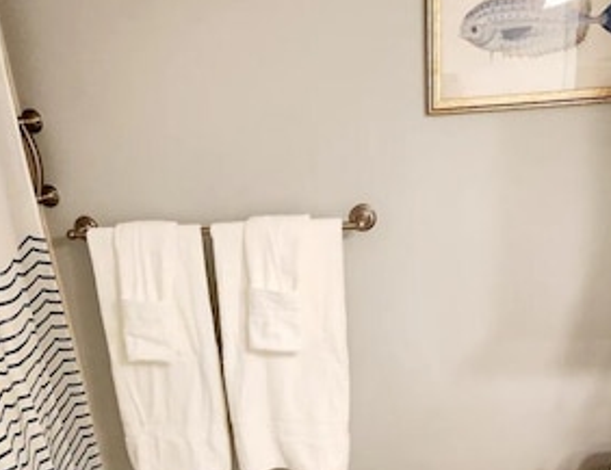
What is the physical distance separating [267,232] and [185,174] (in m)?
0.29

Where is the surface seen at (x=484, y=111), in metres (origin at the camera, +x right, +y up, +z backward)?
(0.41, 0.27, -1.35)

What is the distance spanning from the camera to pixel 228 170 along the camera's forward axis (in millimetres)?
1501

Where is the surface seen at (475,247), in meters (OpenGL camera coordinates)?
(0.42, -0.04, -1.42)

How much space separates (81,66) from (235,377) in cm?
87

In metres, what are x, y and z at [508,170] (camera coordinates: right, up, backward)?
(0.48, 0.14, -1.37)

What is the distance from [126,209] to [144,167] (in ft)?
0.41

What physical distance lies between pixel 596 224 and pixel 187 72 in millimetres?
1043

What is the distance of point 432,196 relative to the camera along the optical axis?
1.41 m

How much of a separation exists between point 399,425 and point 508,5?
106cm

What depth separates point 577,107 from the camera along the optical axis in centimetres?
132

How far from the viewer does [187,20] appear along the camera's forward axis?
1447mm

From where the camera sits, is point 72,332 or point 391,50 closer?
point 391,50

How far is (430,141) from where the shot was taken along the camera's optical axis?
1391 mm

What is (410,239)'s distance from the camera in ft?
4.73

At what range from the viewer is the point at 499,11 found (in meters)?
1.30

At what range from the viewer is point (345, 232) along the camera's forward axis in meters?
1.47

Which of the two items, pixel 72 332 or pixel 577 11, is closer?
pixel 577 11

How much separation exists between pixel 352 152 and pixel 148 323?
679 mm

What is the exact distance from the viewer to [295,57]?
141 centimetres
